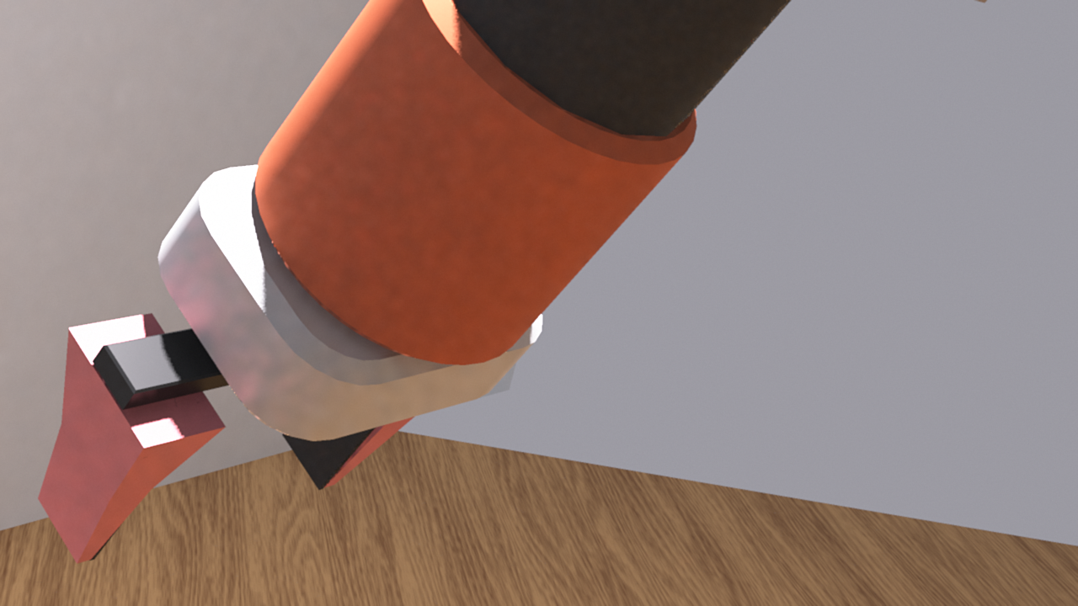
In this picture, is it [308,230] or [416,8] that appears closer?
[416,8]

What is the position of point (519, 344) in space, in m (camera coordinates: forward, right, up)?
(0.382, -0.004, -0.009)

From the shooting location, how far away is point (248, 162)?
139.38 inches

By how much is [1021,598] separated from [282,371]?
13.631 feet

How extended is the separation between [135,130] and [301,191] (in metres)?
2.978

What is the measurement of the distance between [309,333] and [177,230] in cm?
3.9

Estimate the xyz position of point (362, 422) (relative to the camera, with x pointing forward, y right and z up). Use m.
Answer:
(0.361, -0.035, -0.024)

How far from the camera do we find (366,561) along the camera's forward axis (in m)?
3.545

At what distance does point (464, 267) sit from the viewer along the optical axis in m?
0.334

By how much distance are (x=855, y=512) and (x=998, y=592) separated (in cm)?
44.3

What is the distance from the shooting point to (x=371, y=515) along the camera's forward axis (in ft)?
12.392

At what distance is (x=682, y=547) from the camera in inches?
159.16

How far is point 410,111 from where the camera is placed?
0.321m

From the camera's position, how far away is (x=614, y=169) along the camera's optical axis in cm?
32.3

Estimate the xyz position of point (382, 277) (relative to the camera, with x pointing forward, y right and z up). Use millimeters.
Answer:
(337, -29, 5)

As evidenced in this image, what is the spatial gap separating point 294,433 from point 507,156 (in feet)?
0.243

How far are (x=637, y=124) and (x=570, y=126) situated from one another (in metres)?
0.014

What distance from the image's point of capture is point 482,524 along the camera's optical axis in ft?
12.730

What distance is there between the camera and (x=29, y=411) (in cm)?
323.7
